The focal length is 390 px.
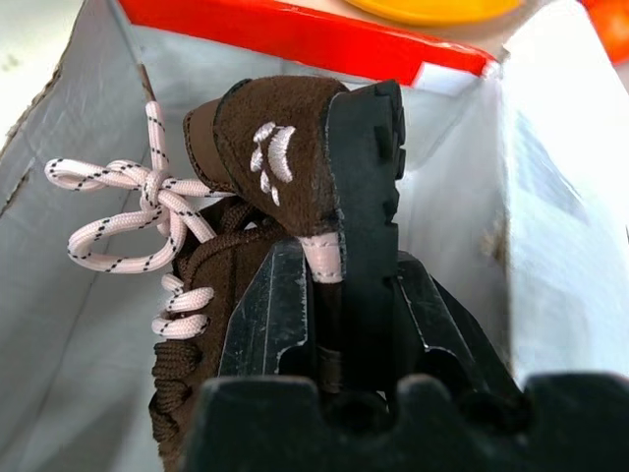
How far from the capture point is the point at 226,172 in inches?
3.69

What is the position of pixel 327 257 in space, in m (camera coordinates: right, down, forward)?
(0.003, 0.004, 0.073)

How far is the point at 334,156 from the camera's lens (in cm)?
7.1

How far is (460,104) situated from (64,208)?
0.16 m

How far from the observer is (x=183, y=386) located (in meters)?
0.11

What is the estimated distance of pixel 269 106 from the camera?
83 mm

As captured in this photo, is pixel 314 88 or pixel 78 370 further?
pixel 78 370

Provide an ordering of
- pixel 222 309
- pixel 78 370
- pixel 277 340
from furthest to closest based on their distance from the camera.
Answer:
pixel 78 370
pixel 222 309
pixel 277 340

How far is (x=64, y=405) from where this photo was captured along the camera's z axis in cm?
15.0

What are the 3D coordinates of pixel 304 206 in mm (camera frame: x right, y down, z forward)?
(-1, -5, 73)

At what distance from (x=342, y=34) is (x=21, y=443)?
190mm

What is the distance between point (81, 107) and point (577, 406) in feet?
0.55

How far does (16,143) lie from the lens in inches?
4.66

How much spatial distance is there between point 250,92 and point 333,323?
55 mm

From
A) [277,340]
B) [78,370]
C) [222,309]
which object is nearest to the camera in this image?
[277,340]

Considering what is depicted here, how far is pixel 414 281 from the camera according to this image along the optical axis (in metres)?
0.07

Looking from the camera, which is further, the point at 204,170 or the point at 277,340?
the point at 204,170

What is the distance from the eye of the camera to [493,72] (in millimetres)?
137

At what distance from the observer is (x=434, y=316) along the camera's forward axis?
0.07 metres

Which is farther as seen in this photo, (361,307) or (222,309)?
(222,309)

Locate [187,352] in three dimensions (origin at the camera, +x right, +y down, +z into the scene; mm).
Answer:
(-34, 32, 107)

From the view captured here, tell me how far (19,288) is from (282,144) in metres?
0.12
